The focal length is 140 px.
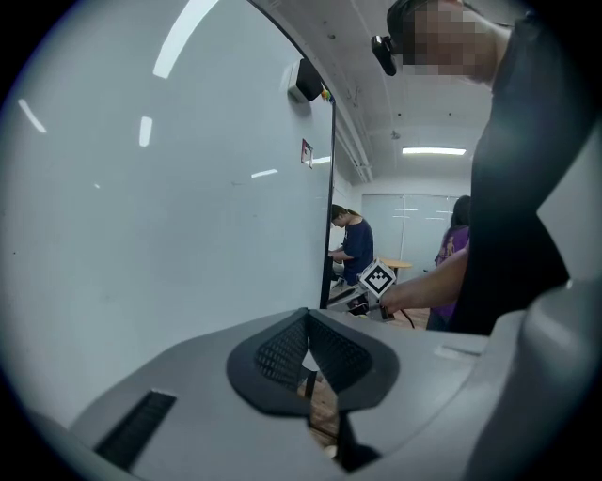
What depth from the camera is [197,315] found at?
0.134 meters

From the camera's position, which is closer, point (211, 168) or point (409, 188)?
point (211, 168)

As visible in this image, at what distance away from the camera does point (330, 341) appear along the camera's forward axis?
7.7 centimetres

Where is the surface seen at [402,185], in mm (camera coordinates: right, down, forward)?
(2474, -1348, 2985)

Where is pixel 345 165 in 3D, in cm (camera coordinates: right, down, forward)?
(108.4, -186.3, 326.0)

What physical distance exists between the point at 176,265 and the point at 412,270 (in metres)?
4.012

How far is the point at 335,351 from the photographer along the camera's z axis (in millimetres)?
72

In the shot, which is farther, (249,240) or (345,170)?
(345,170)

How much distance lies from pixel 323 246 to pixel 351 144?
2492 mm

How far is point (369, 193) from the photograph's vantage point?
3453 mm

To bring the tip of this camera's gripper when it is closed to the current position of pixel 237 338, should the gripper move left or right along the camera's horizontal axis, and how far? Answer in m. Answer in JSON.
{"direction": "left", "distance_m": 0.044}

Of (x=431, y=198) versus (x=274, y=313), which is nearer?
(x=274, y=313)

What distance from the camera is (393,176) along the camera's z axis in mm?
3082

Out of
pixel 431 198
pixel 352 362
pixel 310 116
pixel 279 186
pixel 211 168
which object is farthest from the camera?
pixel 431 198

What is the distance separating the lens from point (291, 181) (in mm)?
260

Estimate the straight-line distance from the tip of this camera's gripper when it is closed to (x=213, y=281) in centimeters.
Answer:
12.5

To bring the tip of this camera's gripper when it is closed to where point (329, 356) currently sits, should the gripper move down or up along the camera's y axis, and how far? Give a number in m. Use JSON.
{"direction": "down", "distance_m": 0.023}

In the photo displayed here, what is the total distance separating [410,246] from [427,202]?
45.09 inches

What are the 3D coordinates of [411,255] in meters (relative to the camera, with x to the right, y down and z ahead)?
(2.616, 0.375, 2.915)

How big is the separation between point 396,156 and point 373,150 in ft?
1.936

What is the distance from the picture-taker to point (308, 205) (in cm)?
32.0

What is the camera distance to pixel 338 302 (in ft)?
1.216

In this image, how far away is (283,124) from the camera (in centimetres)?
22.0

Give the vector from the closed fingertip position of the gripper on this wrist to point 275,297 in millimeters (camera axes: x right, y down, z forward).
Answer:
(-60, 56, 143)

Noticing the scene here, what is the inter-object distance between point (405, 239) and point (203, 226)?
3.865 m

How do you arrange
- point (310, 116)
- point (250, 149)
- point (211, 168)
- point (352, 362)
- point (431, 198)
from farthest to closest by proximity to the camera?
1. point (431, 198)
2. point (310, 116)
3. point (250, 149)
4. point (211, 168)
5. point (352, 362)

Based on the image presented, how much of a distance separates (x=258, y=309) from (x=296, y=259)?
0.128 metres
